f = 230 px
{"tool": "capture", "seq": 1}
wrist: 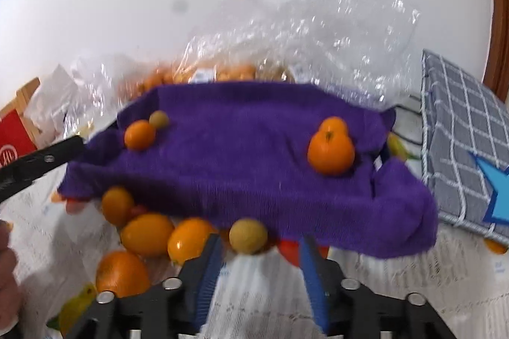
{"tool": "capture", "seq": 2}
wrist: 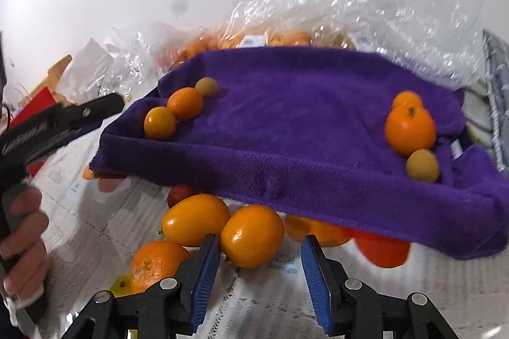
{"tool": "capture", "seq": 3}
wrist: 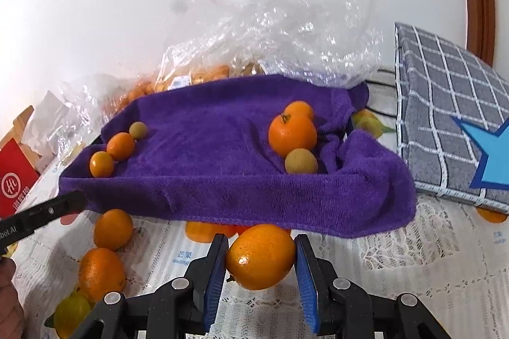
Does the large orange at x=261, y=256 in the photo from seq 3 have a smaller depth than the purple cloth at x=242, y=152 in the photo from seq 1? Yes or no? yes
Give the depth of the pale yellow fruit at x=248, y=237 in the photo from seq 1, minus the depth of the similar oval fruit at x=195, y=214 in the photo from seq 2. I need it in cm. 2.4 centimeters
